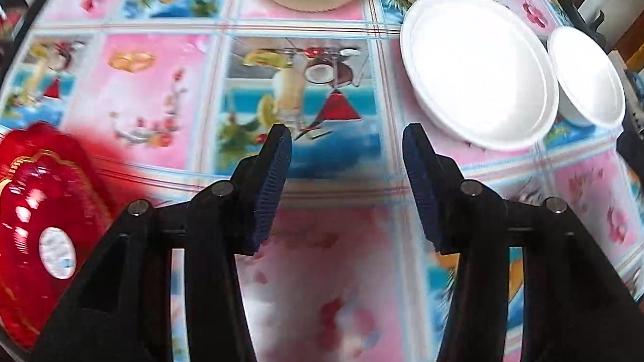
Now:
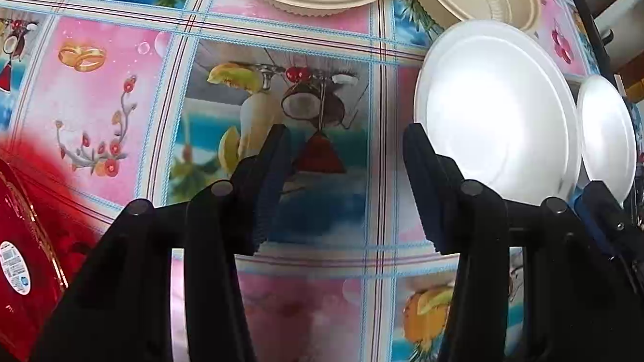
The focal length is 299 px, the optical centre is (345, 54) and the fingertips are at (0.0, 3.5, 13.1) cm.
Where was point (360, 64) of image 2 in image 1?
[360, 41]
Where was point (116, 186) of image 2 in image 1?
[170, 154]
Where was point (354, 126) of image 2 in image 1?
[363, 84]
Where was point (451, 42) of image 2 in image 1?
[421, 9]
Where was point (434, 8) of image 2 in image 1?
out of view
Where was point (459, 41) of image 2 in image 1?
[428, 8]
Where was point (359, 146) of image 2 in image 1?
[369, 98]
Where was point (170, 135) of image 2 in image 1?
[217, 107]
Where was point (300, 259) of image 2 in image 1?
[332, 193]
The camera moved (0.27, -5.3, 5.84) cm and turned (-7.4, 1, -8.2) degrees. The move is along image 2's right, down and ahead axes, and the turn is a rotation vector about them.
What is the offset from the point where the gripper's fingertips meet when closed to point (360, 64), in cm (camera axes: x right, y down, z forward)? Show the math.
Same point in image 1: (360, 41)
Lens distortion: small
Without the rotation = (360, 41) rotated by (7.4, -1, 8.2) degrees = (359, 4)
Disparity in y = 4 - 64 = -60 px
Pixels from centre = 4 - 54 = -50 px
Depth = (focal length × move down - pixels from centre × move ahead) / disparity = (299 × (-5.3) - (-50) × 5.84) / (-60) = (-1584.7 - (-292)) / (-60) = -1292.7 / (-60) = 21.5 cm
Right of the camera = (x - centre x) × depth / focal length = (360 - 345) × 21.5 / 299 = 1.1 cm
Down from the camera = (y - centre y) × depth / focal length = (64 - 54) × 21.5 / 299 = 0.7 cm
From the fingertips = (right, down, depth) - fingertips = (1.1, 0.7, 21.5) - (0.0, 3.5, 13.1) = (1.1, -2.8, 8.4) cm
Between the fingers? no
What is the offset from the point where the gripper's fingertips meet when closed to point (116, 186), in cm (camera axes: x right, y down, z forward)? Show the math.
Same point in image 1: (170, 154)
Lens distortion: too large to triangulate
Depth by eye ≈ 13.3 cm
Right of the camera ≈ -14.5 cm
Down from the camera ≈ 8.4 cm
From the fingertips = (right, down, depth) - fingertips = (-14.5, 8.4, 13.3) - (0.0, 3.5, 13.1) = (-14.5, 4.9, 0.2) cm
Between the fingers? no
